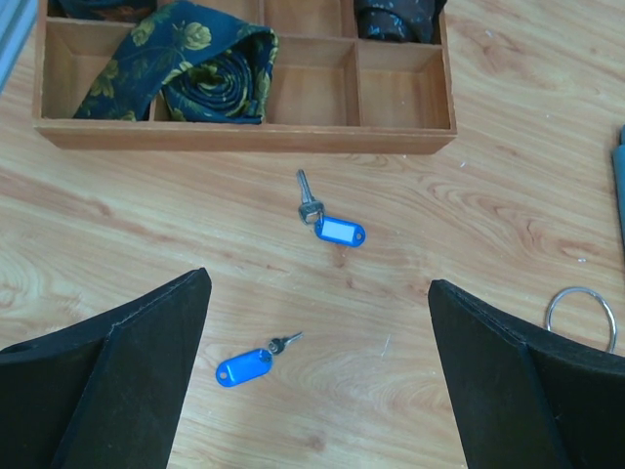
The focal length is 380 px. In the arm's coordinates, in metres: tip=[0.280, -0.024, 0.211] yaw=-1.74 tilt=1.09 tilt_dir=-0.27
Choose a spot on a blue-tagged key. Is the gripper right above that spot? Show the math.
Blue-tagged key: pixel (333, 230)
Spot straight below the gripper: (277, 303)
Offset right in the image ≈ 0.048 m
Offset up in the image ≈ 0.068 m
Image right, in the arm's axes = (cos(yaw), sin(yaw)) = (cos(-1.74), sin(-1.74)) = (-0.168, -0.986)
Image up, in the arm's axes = (-sin(yaw), cos(yaw)) = (0.986, -0.168)
Move = offset right × image right + offset up × image up = 0.048 × (-0.168, -0.986) + 0.068 × (0.986, -0.168) = (0.059, -0.059) m
New position = tip + move = (0.280, -0.024) + (0.059, -0.059) = (0.339, -0.083) m
Length of the move = √(0.059² + (-0.059)²) = 0.083 m
Lined up (within 0.02 m)? 0.083 ≥ 0.02, so no
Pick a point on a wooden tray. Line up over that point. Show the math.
Wooden tray: pixel (350, 95)
Spot straight below the gripper: (277, 303)
Offset right in the image ≈ 0.059 m
Offset up in the image ≈ 0.197 m
Image right, in the arm's axes = (cos(yaw), sin(yaw)) = (cos(-1.74), sin(-1.74)) = (-0.168, -0.986)
Image up, in the arm's axes = (-sin(yaw), cos(yaw)) = (0.986, -0.168)
Move = offset right × image right + offset up × image up = 0.059 × (-0.168, -0.986) + 0.197 × (0.986, -0.168) = (0.184, -0.091) m
New position = tip + move = (0.280, -0.024) + (0.184, -0.091) = (0.464, -0.115) m
Length of the move = √(0.184² + (-0.091)²) = 0.205 m
Lined up to begin with (within 0.02 m)? 0.205 ≥ 0.02, so no
